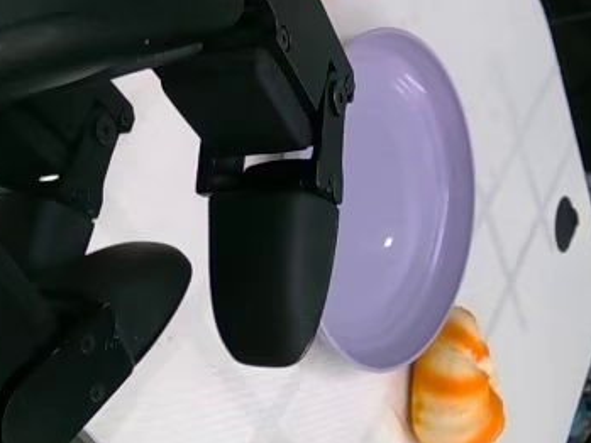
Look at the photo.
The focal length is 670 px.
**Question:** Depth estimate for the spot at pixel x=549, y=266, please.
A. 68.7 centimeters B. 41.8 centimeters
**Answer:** A

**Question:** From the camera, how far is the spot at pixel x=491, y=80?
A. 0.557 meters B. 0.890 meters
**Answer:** A

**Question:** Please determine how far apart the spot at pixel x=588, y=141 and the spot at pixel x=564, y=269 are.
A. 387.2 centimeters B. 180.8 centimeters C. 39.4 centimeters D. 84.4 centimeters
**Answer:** C

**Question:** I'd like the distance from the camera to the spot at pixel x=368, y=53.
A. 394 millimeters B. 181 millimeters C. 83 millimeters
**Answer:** A

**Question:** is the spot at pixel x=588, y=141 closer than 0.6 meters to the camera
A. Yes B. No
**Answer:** B

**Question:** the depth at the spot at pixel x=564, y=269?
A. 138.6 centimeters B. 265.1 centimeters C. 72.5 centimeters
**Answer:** C

